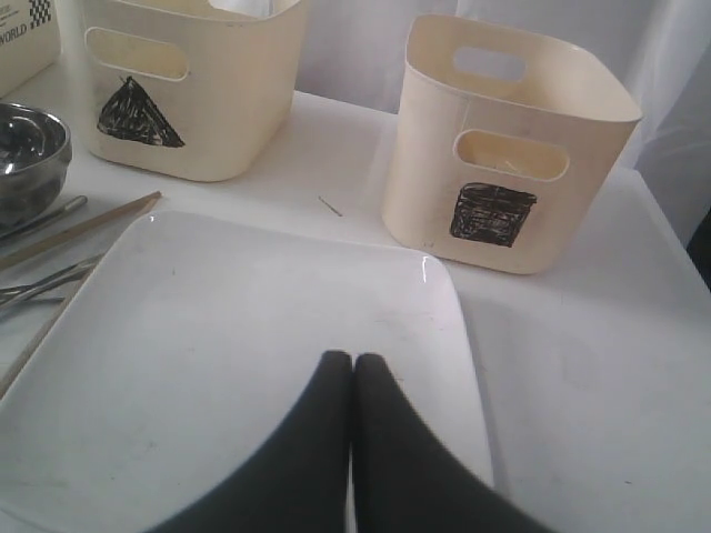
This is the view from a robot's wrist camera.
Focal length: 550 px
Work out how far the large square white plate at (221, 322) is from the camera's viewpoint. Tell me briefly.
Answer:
About 29.2 centimetres from the camera.
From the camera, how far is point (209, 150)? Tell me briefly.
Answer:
Maybe 38.5 centimetres.
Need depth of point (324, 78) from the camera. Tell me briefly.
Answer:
The camera is 59.0 centimetres from point (324, 78).
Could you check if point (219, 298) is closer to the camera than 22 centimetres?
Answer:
No
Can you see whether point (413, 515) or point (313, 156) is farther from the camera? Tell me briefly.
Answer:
Farther: point (313, 156)
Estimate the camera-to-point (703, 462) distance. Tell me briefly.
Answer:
I'd say 27.2 centimetres.
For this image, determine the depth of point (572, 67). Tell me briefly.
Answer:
I'd estimate 42.0 centimetres.
